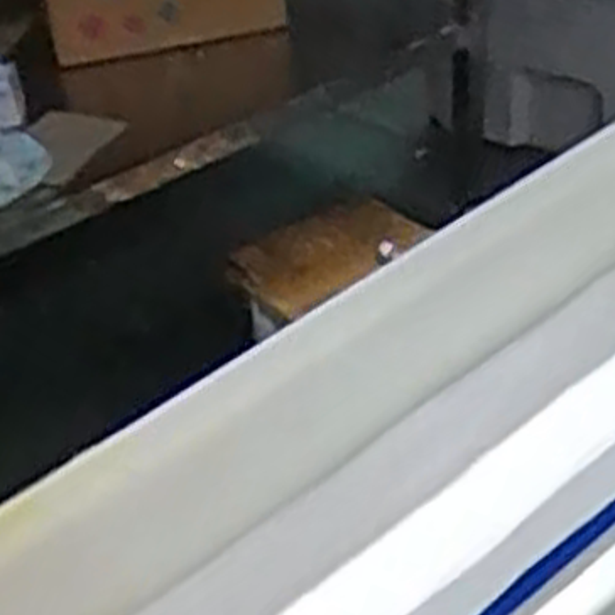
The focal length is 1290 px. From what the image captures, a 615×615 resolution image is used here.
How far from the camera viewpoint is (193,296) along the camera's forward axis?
177.5 cm

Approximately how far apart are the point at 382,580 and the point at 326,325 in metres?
0.109

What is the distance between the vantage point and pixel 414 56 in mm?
2067

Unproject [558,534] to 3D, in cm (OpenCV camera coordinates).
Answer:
(10.8, 9.8, 55.1)

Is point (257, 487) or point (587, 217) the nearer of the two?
point (257, 487)

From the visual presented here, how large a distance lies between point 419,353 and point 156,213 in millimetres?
1254

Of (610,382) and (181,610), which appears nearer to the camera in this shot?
(181,610)

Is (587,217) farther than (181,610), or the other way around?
(587,217)

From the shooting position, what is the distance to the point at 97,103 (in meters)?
1.792

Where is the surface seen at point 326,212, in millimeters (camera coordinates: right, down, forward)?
(27, -131, 1782)

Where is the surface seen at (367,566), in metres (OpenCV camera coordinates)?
(0.025, 0.109, 0.537)

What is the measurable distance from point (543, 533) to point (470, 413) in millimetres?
71

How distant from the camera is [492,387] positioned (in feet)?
1.990

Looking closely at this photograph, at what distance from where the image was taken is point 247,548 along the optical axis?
52.8 centimetres

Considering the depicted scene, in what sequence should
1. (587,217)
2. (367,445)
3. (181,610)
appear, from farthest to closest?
(587,217)
(367,445)
(181,610)

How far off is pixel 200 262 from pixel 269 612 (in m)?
1.302

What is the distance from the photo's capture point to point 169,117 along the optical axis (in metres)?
1.796

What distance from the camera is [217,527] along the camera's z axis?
0.525m

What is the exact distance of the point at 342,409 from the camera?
1.802 ft

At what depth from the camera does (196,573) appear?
519mm

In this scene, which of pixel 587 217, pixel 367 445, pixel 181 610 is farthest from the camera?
pixel 587 217

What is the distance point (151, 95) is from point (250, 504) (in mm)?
1323

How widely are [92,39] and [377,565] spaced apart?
4.600 ft
